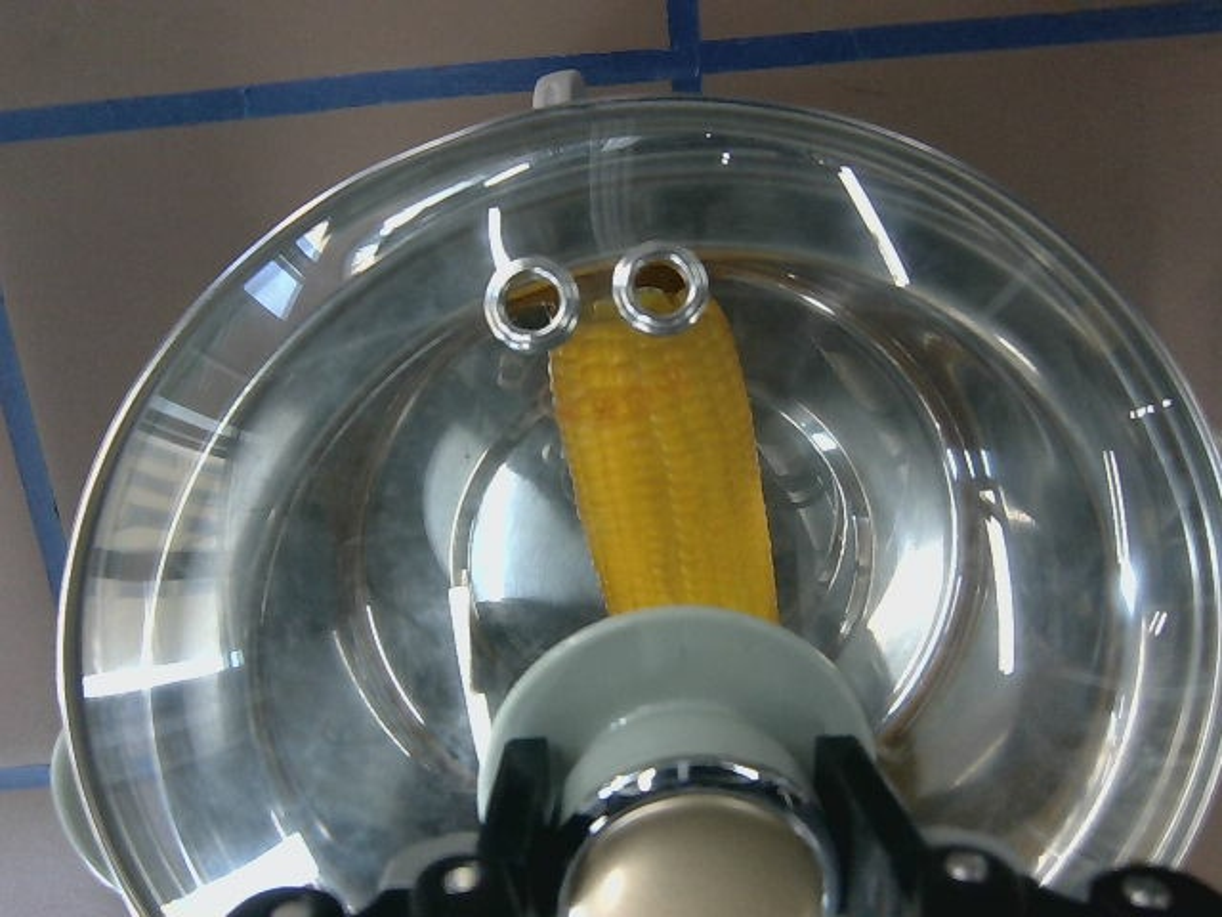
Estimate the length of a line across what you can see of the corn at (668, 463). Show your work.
True size ≈ 5.0 cm
Edge pixels: (572, 479), (756, 450)
Size in pixels = √((756 - 572)² + (479 - 450)²) = 186 px
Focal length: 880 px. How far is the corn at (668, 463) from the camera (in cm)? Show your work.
Depth = focal length · true size / size in pixels = 880 · 5.0 / 186 = 23.7 cm
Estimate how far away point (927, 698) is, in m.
0.264
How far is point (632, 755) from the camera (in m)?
0.133
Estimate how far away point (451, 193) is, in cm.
16.7
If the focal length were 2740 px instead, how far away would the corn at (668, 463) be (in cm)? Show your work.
Depth = focal length · true size / size in pixels = 2740 · 5.0 / 186 = 73.7 cm
